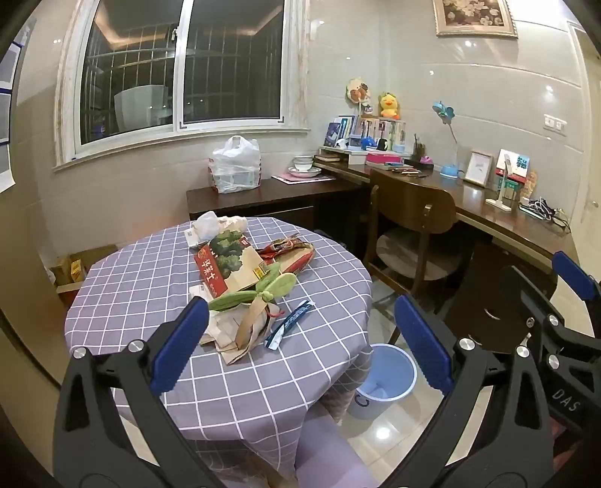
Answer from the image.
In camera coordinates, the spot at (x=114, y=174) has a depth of 921 mm.
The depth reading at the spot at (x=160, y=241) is 505 mm.
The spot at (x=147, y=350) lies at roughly 61 mm from the camera.
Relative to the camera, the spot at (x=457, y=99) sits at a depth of 1112 mm.
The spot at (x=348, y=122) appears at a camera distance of 1358 mm.
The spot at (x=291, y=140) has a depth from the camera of 1387 mm.
